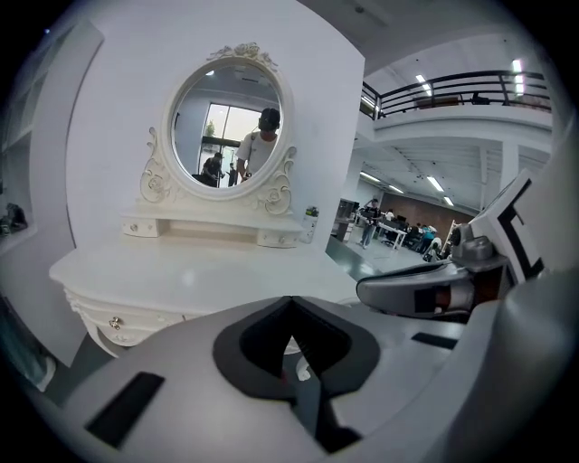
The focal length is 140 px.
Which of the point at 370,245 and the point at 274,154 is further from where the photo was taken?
the point at 370,245

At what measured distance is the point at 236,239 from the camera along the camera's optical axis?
532mm

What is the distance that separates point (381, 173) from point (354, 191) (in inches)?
63.17

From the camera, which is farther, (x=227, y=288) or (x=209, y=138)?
(x=209, y=138)

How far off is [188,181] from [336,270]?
650 mm

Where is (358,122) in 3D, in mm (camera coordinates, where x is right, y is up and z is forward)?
(1344, 2128, 2086)

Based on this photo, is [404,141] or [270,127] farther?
[404,141]

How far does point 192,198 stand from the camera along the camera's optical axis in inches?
18.53

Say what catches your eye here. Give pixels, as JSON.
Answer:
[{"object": "small knob", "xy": [114, 323]}]

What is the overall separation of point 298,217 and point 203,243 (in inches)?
16.94

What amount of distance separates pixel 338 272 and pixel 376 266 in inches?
116.50

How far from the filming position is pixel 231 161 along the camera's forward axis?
1.673 feet

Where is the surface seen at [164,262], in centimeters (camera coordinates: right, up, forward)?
(-34.8, -8.8, 29.4)

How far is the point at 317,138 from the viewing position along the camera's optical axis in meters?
0.568

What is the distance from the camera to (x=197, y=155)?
0.455 metres

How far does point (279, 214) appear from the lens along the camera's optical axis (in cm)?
60.7

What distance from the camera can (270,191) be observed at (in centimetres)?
55.5

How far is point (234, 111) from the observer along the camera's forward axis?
44.0 centimetres
